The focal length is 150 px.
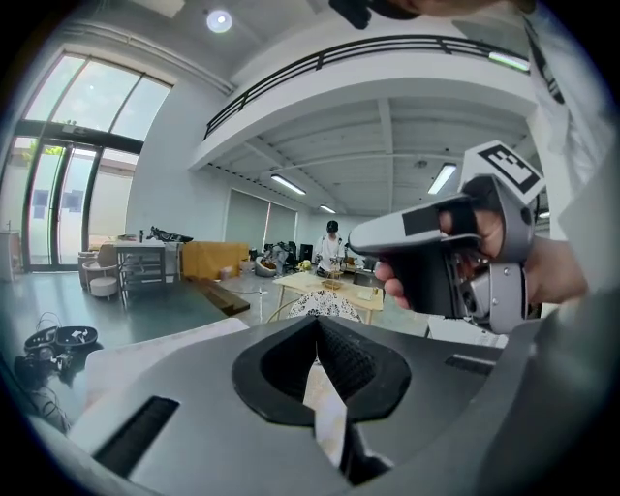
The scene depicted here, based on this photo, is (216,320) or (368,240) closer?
(368,240)

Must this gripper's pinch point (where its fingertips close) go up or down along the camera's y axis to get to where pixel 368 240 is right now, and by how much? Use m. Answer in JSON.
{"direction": "up", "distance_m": 0.058}

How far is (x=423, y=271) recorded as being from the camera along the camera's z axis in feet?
0.318

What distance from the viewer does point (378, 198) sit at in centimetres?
377.4

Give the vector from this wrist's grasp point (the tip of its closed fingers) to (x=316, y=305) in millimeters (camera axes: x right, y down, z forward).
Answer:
(7, 247, 602)

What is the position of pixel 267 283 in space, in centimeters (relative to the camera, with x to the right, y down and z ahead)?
(-117.3, 94.8, 362.0)

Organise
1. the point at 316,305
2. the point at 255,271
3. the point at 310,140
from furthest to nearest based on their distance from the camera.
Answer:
1. the point at 255,271
2. the point at 310,140
3. the point at 316,305

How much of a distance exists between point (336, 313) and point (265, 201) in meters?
4.498

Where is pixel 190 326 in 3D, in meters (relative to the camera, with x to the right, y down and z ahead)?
(-1.201, 0.786, 1.073)

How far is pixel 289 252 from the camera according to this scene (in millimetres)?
4541

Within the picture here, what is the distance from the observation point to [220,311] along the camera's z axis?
1542mm

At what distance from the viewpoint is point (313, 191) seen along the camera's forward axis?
3.908 metres

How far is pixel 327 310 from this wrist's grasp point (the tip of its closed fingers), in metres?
0.638

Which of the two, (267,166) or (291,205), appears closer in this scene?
(267,166)

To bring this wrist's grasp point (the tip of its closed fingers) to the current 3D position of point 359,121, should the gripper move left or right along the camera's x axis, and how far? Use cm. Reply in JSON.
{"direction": "right", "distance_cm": 52.5}

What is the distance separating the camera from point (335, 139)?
1751 mm

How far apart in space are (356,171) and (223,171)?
3.063 meters

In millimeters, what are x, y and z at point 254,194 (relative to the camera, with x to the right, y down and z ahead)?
(-1728, -1538, 3981)

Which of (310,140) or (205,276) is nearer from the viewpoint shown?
(310,140)

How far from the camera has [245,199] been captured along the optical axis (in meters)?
3.816

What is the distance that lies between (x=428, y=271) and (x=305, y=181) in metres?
3.532

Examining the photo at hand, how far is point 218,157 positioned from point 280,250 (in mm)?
2822

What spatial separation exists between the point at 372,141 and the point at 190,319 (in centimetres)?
307.1

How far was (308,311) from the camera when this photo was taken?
2.289ft

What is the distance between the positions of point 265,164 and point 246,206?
1.664 metres

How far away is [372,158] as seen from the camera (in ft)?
6.640

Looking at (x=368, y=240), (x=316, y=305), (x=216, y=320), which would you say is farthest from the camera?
(x=216, y=320)
